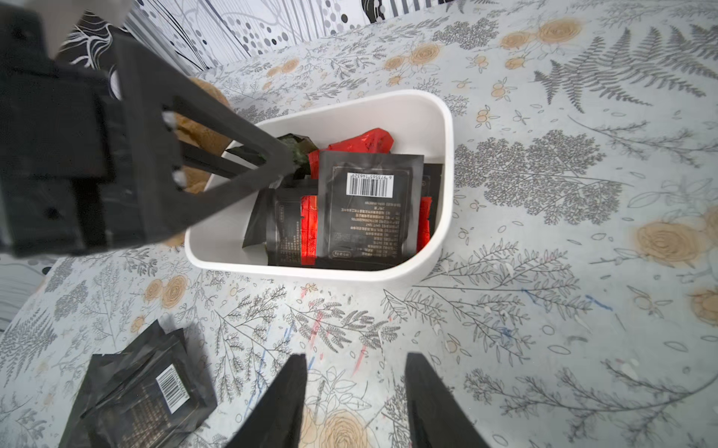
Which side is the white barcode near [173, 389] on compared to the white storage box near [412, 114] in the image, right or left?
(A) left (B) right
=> (A) left
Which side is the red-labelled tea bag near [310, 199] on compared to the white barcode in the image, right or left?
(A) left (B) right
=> (B) right
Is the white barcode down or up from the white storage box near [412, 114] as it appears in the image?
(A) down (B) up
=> (A) down
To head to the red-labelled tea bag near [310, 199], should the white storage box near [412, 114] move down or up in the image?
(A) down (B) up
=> (A) down
